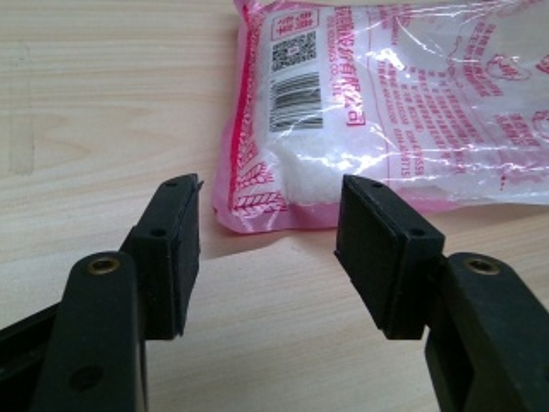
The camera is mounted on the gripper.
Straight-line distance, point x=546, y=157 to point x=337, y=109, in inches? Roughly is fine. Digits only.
3
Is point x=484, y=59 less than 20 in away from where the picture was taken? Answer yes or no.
yes
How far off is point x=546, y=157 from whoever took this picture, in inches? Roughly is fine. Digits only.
6
